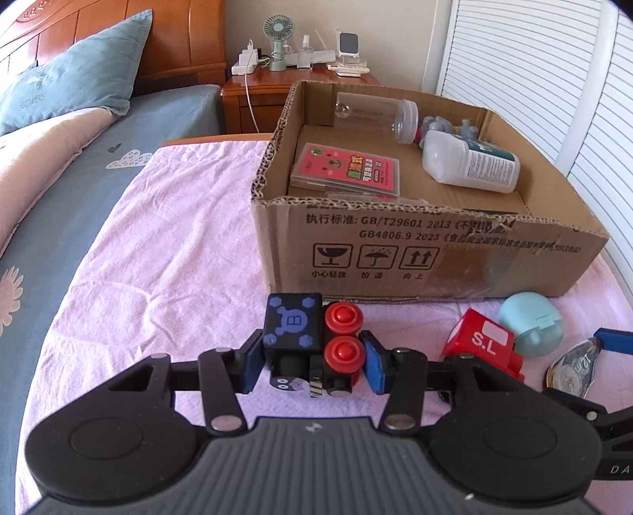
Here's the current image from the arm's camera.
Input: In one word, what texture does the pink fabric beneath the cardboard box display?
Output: Wrinkled
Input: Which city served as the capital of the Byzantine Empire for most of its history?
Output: Constantinople served as the capital of the Byzantine Empire for most of its history.
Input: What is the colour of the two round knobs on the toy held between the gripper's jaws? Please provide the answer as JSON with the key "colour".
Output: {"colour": "red"}
Input: Check whether the distance from the camera to the black toy train car seen at x=293, y=324 exceeds 6 centimeters. True or false?
Output: True.
Input: Nearer to camera: the wooden nightstand seen at x=276, y=87, or the cardboard box seen at x=435, y=245?
Output: cardboard box
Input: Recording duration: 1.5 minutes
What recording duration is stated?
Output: The stated recording duration is 1.5 minutes.
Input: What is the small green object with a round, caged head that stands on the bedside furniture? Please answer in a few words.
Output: A small electric fan
